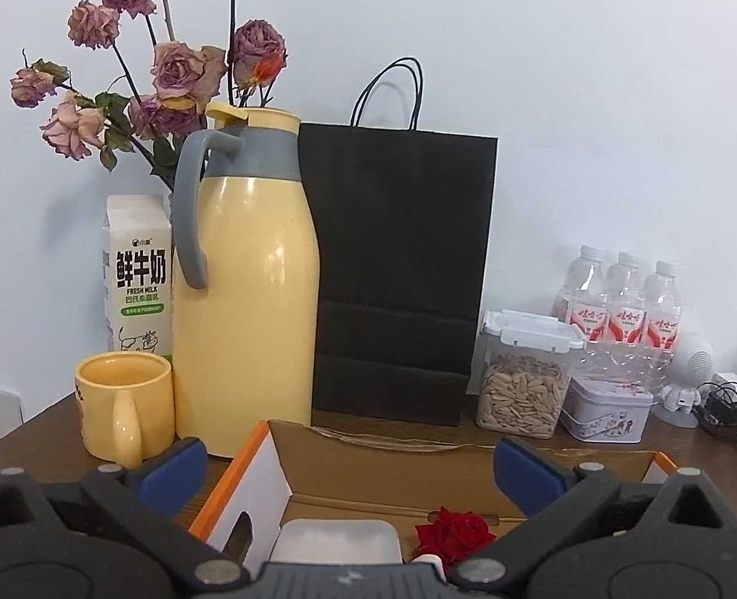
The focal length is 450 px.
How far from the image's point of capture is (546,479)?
101 mm

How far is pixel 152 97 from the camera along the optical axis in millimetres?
382

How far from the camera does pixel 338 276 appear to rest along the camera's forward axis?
50.1 centimetres

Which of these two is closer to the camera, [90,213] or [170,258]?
[170,258]

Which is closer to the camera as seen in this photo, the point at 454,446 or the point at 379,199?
the point at 454,446

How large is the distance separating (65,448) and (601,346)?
2.073 ft

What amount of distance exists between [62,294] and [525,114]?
30.66 inches

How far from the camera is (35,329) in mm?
660

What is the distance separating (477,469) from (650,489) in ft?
0.813

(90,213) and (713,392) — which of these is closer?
(713,392)

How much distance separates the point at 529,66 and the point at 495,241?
25.5cm

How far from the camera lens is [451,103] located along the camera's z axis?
1.814 ft

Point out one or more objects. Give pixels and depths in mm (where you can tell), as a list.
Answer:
- milk carton (138, 283): 448 mm
- red rose (454, 530): 262 mm
- black paper bag (397, 271): 490 mm
- orange cardboard box (258, 458): 282 mm
- clear plastic tub (337, 539)
- yellow mug (126, 404): 314 mm

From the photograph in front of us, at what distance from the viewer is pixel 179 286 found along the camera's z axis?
36.4cm

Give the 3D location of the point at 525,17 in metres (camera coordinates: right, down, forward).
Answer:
(0.223, -0.401, 0.518)

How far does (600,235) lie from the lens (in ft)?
1.855

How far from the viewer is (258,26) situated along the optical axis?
387mm

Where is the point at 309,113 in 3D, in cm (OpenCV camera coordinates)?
(-7.7, -25.1, 56.6)
